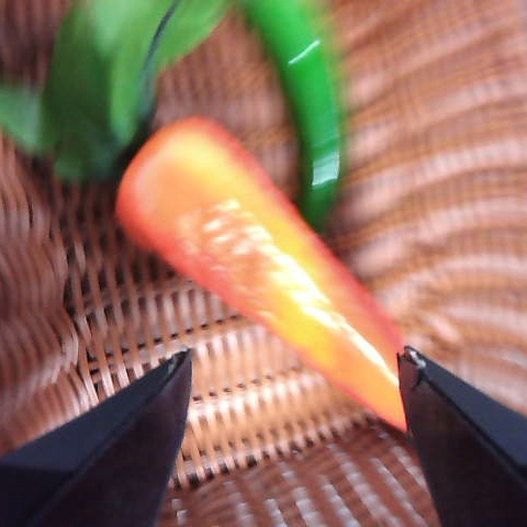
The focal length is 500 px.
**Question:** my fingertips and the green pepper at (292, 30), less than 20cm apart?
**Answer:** yep

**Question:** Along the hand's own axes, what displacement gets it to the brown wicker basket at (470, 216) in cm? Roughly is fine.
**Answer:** 7cm right, 2cm up and 7cm forward in the gripper frame.

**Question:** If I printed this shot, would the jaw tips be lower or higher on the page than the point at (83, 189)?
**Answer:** The jaw tips are lower in the shot.

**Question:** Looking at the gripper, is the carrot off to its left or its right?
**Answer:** The answer is left.

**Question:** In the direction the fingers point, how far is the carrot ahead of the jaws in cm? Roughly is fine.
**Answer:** Looks like 2cm.

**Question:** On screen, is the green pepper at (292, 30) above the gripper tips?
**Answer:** Yep.

